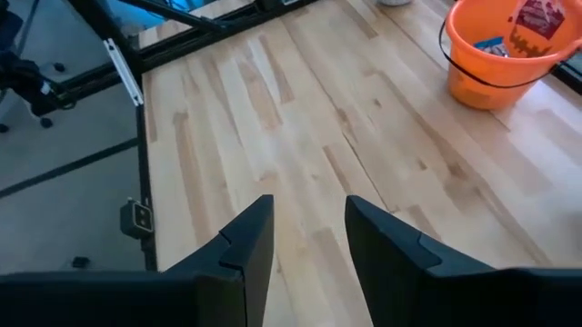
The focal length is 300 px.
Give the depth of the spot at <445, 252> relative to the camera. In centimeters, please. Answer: 6.5
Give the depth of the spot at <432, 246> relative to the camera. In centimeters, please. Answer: 6.8
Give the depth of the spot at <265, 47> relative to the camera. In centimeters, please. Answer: 69.5
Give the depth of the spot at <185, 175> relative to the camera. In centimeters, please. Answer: 55.4
